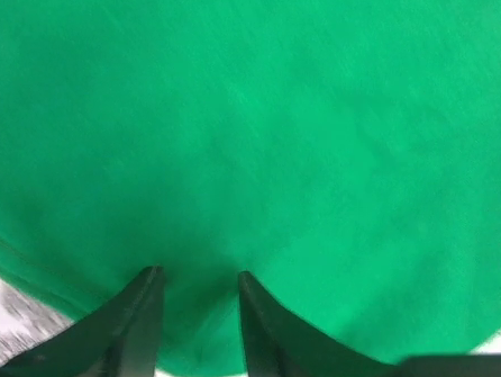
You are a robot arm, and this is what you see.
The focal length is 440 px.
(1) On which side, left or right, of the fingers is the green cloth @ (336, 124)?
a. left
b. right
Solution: b.
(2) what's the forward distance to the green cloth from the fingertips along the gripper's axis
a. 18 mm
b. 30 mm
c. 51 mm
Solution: b.
